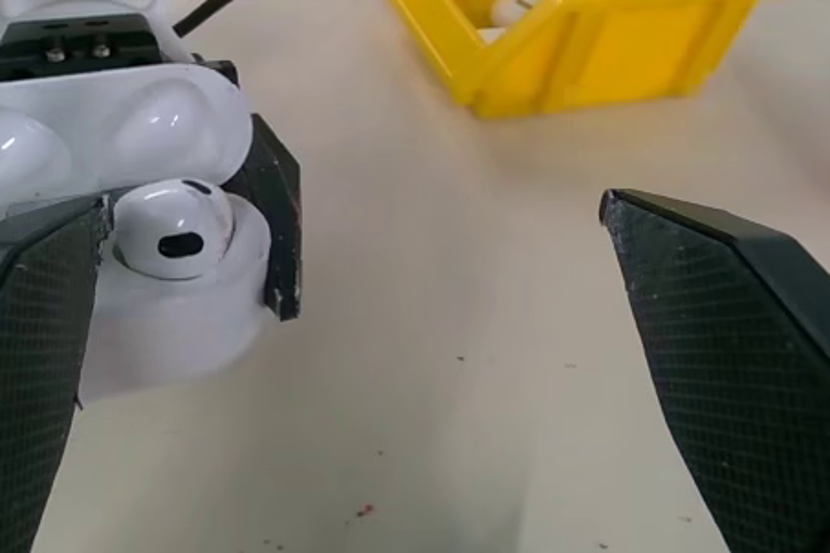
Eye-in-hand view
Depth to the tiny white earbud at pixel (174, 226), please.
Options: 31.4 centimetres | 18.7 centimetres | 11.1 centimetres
11.1 centimetres
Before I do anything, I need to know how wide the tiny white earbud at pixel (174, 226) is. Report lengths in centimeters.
1.8 centimetres
